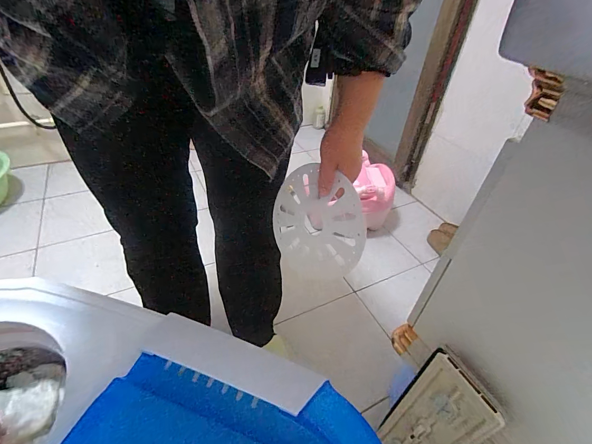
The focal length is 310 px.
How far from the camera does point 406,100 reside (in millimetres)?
1368

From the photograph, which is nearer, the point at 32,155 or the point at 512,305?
the point at 512,305

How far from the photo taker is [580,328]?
388 millimetres

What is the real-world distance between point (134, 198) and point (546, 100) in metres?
0.58

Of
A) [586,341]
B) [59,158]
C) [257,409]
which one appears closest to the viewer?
[257,409]

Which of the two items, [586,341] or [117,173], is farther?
[117,173]

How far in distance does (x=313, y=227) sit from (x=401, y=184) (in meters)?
1.14

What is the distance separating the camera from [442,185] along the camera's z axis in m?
1.27

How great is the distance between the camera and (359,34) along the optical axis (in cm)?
36.9

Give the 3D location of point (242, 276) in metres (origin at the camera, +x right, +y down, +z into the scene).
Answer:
(-0.135, 0.138, 0.786)

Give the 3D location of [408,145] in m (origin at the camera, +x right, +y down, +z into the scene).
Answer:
(0.516, -0.348, 1.417)

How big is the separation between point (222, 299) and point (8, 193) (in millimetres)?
1261

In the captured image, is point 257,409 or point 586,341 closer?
point 257,409

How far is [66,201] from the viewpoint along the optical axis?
1.32m

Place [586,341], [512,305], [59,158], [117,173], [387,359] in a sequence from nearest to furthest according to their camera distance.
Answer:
[586,341] < [512,305] < [117,173] < [387,359] < [59,158]

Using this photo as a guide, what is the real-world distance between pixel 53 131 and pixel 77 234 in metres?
0.63

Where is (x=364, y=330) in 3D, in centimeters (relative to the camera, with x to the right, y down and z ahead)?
(20.7, 32.8, 94.2)

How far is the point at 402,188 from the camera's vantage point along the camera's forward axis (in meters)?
1.50

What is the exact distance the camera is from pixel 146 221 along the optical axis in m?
0.58

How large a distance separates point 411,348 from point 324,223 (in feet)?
0.94

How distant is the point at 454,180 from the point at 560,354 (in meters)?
0.90

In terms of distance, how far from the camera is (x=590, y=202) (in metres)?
0.33

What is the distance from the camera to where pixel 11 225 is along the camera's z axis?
133.6cm
